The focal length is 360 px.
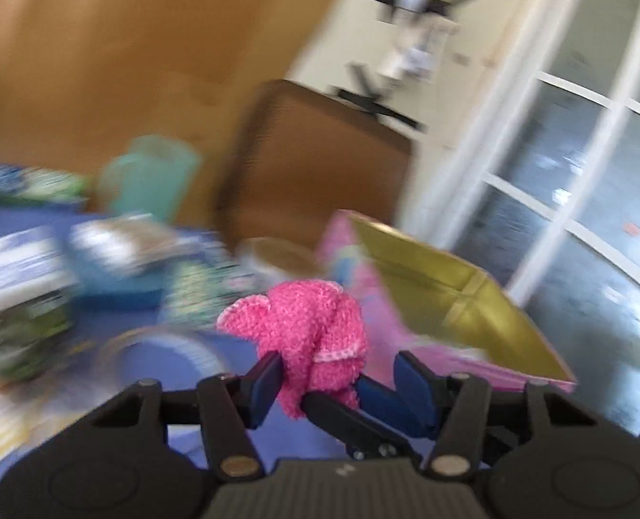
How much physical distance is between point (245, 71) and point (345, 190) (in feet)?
0.825

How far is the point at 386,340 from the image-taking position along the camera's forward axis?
0.269 m

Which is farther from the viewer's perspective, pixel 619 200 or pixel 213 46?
pixel 619 200

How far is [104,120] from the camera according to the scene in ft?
1.207

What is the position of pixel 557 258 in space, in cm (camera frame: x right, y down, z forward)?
(41.3, -0.6, 52.0)

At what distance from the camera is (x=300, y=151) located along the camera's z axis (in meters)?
0.502

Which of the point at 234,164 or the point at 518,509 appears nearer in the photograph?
the point at 518,509

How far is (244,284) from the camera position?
0.961ft

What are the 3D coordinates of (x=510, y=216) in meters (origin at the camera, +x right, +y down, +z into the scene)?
(0.377, -0.090, 0.635)

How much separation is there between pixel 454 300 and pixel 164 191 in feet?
1.643

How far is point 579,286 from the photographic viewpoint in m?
0.481

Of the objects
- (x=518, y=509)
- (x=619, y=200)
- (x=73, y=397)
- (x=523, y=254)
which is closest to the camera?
(x=518, y=509)

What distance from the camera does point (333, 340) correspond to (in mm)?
145

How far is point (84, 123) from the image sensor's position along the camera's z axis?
35.4 cm

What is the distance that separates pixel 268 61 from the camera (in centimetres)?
43.1

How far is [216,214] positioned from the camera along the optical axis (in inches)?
19.02

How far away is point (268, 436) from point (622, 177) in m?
0.638

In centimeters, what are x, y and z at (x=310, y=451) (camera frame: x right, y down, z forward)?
(-0.8, 12.3, 20.6)

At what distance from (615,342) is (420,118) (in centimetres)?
53.3

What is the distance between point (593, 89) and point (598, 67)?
0.060 metres

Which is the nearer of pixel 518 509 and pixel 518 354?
pixel 518 509

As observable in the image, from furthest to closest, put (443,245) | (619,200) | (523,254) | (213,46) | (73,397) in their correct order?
1. (443,245)
2. (523,254)
3. (619,200)
4. (213,46)
5. (73,397)

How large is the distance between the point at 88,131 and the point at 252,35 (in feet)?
0.800
